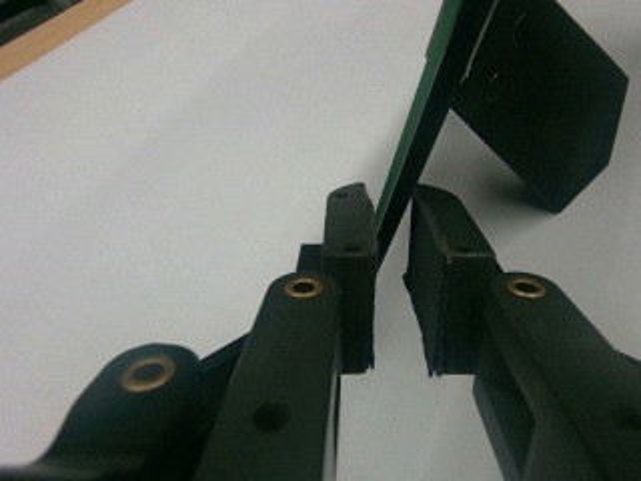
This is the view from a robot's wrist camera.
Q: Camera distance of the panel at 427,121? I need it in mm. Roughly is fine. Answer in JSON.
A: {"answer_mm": 87}
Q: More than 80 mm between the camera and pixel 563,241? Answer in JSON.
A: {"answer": true}
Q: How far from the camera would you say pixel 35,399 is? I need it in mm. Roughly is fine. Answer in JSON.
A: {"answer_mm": 176}
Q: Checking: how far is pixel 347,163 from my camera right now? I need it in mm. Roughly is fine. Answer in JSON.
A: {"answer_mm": 233}
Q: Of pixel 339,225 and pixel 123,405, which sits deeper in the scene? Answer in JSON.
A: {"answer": "pixel 339,225"}
